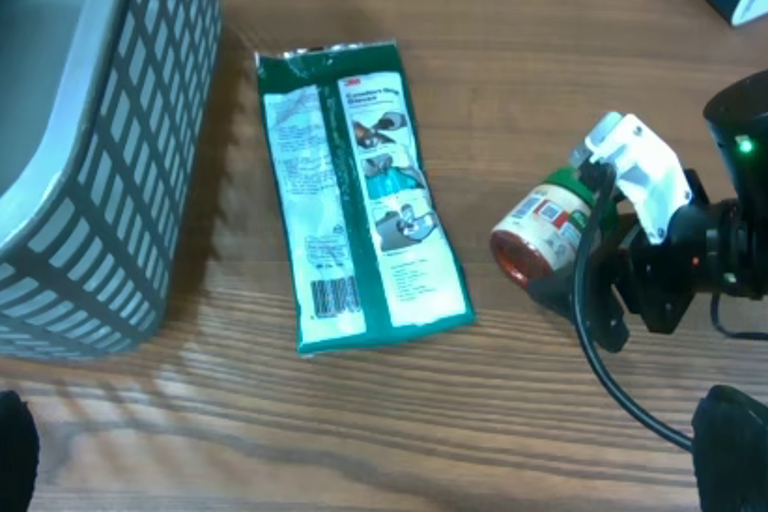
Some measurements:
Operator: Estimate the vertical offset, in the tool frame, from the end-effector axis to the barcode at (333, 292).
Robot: 19.3 cm down
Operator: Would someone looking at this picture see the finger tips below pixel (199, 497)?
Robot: no
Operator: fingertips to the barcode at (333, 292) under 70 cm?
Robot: yes
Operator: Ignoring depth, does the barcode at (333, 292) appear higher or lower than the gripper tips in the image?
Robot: higher
